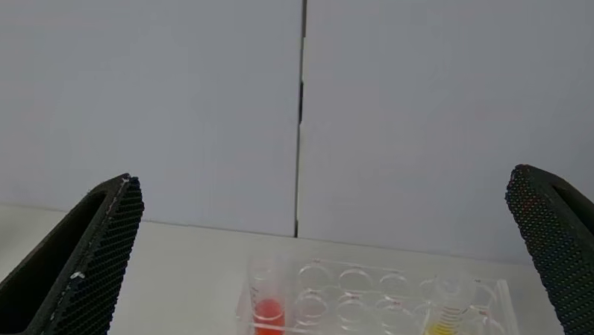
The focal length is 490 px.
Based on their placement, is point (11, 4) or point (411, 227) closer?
point (11, 4)

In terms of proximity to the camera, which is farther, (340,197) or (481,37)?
(340,197)

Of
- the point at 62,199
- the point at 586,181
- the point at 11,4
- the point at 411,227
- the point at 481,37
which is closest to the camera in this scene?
the point at 481,37

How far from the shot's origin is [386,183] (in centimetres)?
51.0

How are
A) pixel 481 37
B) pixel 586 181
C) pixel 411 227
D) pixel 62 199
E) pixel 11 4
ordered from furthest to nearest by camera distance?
pixel 62 199
pixel 411 227
pixel 586 181
pixel 11 4
pixel 481 37

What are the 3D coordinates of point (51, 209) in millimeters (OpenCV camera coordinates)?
(-309, 53, 600)

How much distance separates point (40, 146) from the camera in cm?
54.5

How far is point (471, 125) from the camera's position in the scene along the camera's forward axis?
460mm

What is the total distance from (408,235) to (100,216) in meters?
0.482

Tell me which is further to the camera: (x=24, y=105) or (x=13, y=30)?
(x=24, y=105)

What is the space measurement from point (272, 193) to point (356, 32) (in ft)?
0.654

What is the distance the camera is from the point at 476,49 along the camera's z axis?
1.372ft

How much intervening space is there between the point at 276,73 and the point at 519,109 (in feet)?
0.728

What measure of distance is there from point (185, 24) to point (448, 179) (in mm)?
293

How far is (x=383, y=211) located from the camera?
53.3cm

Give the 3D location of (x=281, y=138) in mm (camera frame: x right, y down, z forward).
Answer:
(-16, -28, 493)

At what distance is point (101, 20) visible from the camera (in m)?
0.445

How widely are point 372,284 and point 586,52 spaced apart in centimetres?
26.3

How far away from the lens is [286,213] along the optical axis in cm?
55.3

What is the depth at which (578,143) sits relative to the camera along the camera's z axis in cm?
45.9

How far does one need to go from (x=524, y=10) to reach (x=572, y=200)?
0.339 meters

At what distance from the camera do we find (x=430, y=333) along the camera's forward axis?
39.3 cm

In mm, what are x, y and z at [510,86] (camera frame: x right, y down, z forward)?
(187, -70, 434)
